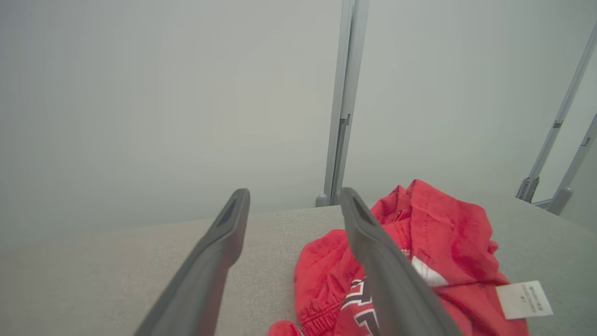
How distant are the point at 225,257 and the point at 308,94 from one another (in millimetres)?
611

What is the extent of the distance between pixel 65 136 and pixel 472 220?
0.77 meters

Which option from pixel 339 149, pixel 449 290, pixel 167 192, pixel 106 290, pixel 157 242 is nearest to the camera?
pixel 449 290

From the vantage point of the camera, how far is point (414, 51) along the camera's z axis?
2.185ft

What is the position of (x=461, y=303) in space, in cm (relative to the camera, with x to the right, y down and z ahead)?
(12.6, 9.8, 17.4)

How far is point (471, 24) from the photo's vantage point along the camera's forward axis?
0.67m

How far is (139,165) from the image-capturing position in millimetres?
574

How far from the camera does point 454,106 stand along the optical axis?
0.78m

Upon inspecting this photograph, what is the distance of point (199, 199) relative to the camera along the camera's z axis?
25.88 inches

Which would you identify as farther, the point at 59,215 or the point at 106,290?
the point at 59,215

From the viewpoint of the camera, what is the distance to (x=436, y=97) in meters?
0.75

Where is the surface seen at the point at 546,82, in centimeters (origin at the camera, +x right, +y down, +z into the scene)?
(95.1, -37.1, 83.1)

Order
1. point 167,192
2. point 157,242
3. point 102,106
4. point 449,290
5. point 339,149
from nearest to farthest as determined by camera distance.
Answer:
point 449,290 < point 157,242 < point 102,106 < point 167,192 < point 339,149

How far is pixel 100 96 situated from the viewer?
492 millimetres

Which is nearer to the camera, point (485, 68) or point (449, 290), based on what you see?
point (449, 290)

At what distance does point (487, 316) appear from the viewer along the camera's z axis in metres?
0.17

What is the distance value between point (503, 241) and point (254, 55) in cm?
64.2

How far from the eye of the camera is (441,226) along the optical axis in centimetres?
20.7

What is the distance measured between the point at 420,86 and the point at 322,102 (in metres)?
0.33

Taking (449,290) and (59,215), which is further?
(59,215)

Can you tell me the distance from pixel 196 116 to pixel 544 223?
83.0cm

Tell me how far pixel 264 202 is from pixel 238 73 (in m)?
0.38

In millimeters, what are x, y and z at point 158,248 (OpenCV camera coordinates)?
(-205, 102, 326)
